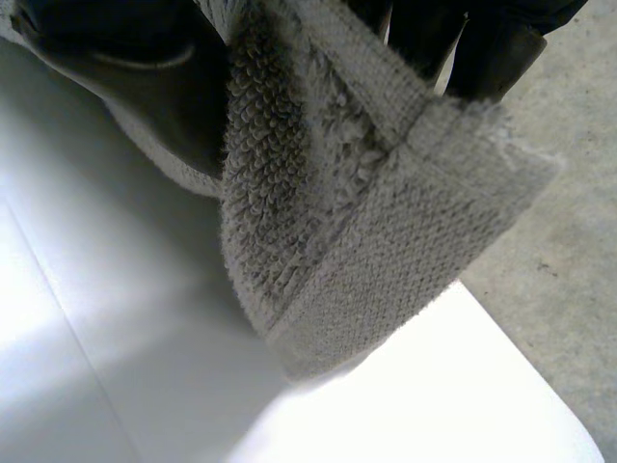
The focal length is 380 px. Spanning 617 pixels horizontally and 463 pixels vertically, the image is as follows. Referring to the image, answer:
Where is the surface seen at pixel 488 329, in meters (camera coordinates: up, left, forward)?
(-0.148, -0.267, 0.552)

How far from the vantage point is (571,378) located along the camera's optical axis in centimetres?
54.3

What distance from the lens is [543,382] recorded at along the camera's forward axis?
551 millimetres

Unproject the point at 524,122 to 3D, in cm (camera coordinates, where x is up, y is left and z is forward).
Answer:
(15.0, -31.2, 53.6)

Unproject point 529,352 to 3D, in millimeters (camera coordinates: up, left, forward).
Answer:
(-187, -338, 566)

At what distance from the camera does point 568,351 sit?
541 mm

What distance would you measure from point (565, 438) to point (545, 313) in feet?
0.530

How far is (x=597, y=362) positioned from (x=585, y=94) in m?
0.367

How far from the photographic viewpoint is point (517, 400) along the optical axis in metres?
0.468

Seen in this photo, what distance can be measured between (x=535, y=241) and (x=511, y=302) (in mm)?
99

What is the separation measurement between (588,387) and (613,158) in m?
0.319

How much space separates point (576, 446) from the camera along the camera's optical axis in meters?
0.484

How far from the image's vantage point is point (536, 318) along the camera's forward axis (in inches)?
21.95

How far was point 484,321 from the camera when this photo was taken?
0.561 meters

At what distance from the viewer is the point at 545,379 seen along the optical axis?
0.559m

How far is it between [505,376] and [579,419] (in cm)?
16.5

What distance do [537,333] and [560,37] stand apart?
1.362 ft

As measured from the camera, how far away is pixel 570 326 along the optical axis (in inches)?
21.11
